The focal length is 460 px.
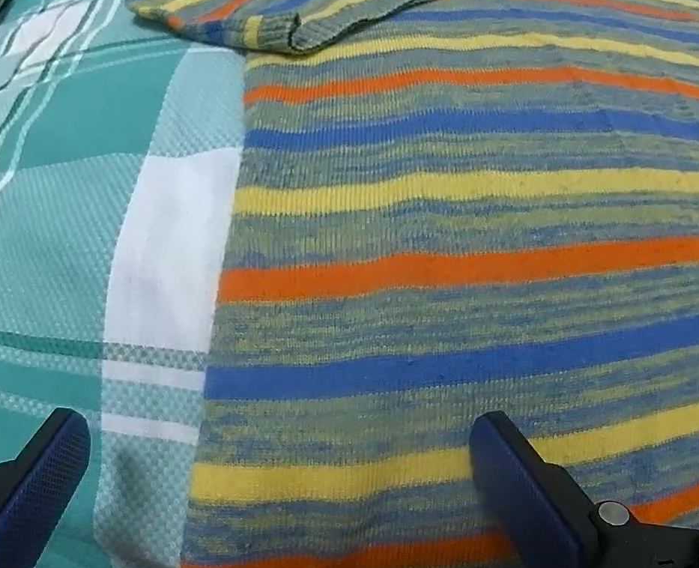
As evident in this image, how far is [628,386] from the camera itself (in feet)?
0.357

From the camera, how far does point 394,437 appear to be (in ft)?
0.369

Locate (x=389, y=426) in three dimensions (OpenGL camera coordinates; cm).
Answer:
(1.1, -3.6, -11.3)

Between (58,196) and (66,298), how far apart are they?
47mm

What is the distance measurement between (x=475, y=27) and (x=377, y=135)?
8.8 cm

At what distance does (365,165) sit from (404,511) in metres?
0.102

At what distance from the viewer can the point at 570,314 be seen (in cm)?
11.9

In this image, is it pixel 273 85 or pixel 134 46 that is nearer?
pixel 273 85

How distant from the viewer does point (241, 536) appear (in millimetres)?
105

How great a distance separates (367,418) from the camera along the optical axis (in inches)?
4.49

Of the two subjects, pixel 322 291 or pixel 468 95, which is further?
pixel 468 95

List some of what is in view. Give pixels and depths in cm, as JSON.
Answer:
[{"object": "striped sweater", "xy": [545, 251], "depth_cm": 12.7}]

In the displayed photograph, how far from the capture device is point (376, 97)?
0.528ft

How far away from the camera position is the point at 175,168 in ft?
0.501

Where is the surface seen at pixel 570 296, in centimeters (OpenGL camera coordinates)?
(6.3, -0.3, -12.1)

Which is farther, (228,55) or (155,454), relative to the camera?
(228,55)

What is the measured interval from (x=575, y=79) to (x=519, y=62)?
24 mm

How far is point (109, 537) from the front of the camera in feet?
0.354
